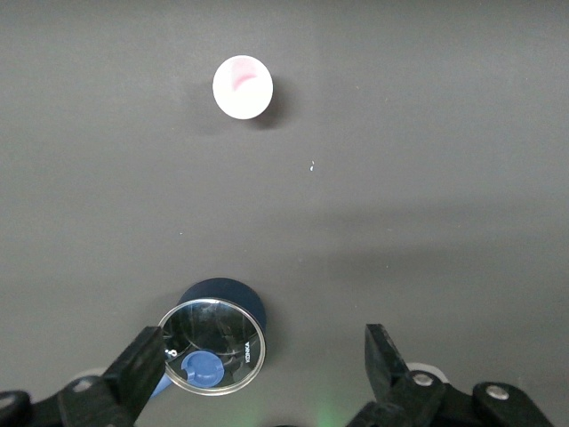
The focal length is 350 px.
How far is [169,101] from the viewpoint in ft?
1.703

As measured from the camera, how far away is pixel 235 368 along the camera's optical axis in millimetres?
556

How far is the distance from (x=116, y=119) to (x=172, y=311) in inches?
12.05

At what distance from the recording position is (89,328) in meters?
0.619

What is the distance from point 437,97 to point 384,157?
0.381 feet

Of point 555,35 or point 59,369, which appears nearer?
point 555,35

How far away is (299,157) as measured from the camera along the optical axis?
1.768ft

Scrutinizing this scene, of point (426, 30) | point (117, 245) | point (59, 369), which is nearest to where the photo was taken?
point (426, 30)

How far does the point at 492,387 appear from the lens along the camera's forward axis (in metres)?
0.098

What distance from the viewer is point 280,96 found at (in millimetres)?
516

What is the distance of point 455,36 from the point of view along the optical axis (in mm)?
493

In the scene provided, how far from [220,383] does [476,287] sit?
1.510 ft

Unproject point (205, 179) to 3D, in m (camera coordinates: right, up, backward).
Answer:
(-0.130, 0.060, -0.548)

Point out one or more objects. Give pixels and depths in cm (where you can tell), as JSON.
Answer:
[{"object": "pale round cup", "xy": [242, 87], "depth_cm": 46.9}, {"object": "dark blue pot", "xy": [213, 343]}]

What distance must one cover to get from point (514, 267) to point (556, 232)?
86mm

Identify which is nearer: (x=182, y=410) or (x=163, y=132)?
(x=163, y=132)

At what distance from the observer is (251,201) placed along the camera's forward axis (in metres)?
0.557

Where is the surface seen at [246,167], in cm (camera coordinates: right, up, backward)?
(-6.4, 7.8, -54.3)
